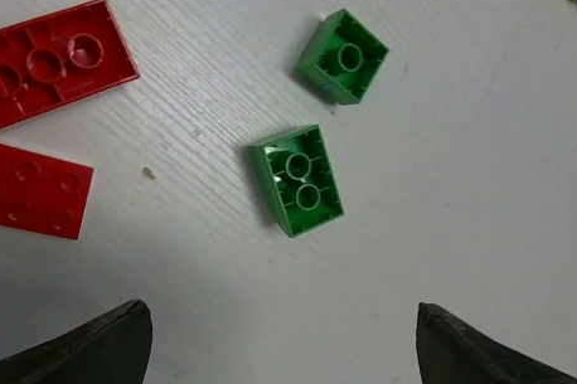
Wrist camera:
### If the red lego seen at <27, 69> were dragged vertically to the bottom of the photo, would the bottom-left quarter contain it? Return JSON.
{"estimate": "yes"}

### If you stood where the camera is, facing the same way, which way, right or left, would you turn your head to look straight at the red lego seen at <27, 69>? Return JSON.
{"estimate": "left"}

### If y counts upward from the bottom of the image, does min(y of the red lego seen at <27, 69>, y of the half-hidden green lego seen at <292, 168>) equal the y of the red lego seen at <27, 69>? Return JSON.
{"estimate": "no"}

